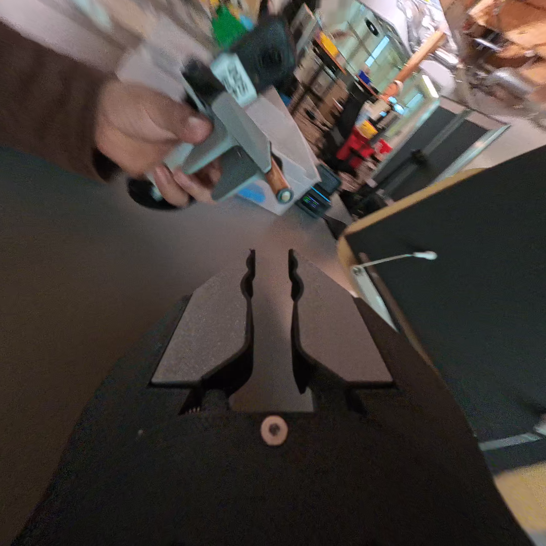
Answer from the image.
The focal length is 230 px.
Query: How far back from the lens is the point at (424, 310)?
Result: Approx. 0.271 metres.
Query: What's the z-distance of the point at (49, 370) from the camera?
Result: Approx. 0.150 metres.
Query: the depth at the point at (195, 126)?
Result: Approx. 0.160 metres.
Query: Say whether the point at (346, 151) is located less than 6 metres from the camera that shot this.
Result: Yes.
